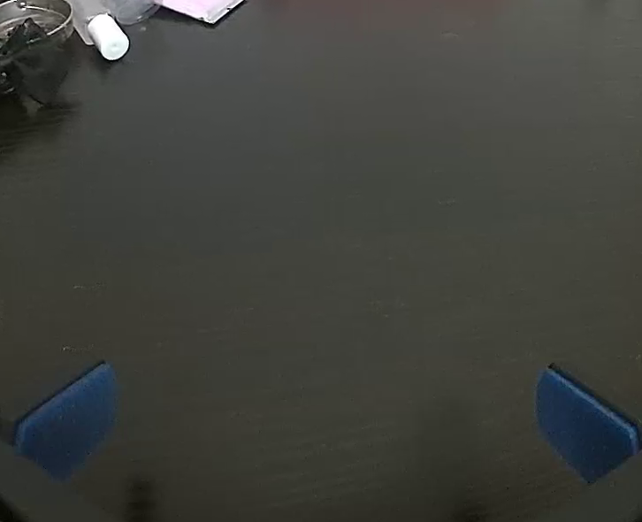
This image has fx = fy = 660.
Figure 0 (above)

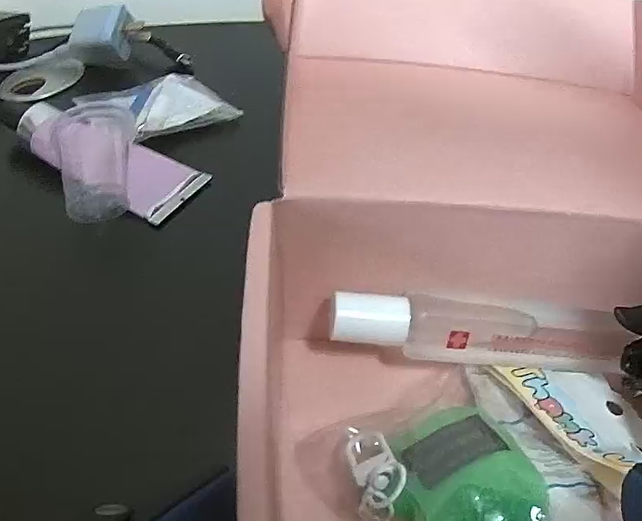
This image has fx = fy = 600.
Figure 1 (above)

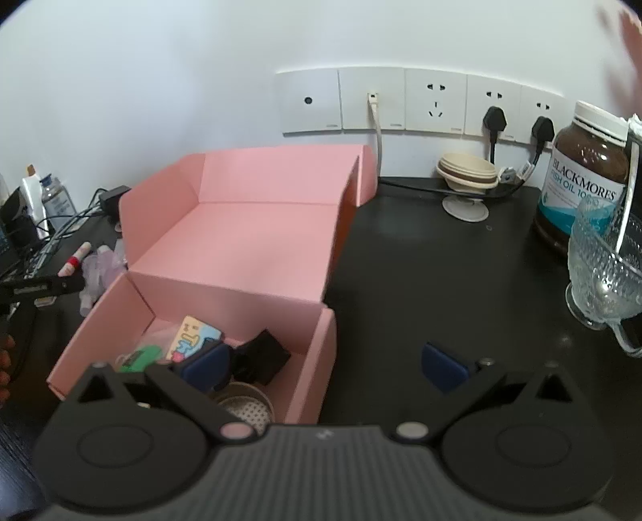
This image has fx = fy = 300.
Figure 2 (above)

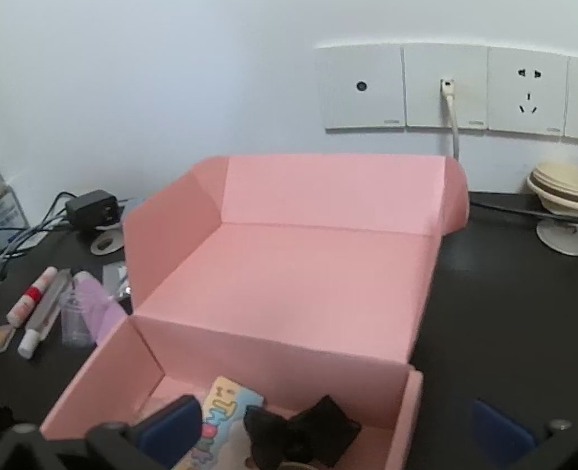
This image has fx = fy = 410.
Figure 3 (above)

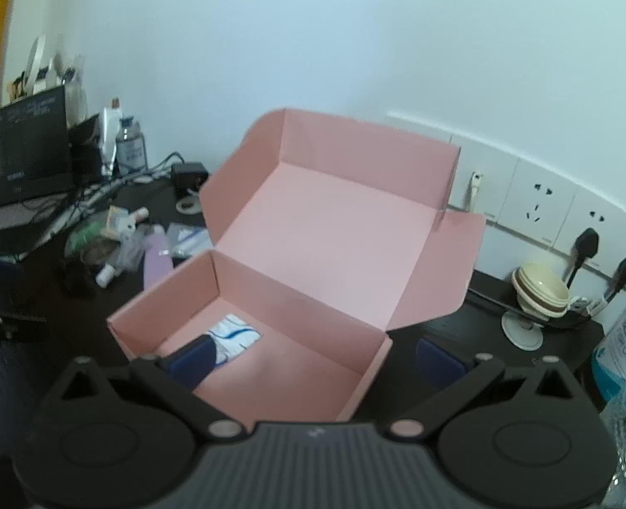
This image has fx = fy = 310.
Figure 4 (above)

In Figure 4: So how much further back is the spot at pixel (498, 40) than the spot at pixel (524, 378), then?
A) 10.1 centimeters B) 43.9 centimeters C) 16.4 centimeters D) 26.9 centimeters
C
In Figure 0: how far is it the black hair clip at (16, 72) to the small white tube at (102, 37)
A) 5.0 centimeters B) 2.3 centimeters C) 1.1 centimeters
A
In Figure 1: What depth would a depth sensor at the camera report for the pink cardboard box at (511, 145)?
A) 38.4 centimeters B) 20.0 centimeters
B
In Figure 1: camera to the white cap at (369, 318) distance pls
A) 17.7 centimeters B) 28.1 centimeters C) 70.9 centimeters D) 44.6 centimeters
A
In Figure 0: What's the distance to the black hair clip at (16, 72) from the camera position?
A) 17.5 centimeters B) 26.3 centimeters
B
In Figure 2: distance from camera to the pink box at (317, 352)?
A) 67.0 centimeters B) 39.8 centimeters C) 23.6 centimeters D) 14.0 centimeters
D
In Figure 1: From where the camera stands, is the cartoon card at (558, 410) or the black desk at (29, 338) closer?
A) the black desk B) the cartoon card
B
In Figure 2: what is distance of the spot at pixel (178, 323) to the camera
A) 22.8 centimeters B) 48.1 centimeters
A
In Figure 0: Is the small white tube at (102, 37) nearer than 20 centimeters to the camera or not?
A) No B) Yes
A
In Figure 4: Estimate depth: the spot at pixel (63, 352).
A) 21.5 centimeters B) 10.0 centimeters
A
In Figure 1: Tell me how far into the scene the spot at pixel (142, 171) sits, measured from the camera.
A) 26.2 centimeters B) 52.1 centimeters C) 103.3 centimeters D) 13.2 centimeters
A
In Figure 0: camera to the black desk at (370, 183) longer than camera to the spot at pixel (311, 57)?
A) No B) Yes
A
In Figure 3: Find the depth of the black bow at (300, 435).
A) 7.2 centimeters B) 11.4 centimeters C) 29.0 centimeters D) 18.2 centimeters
D
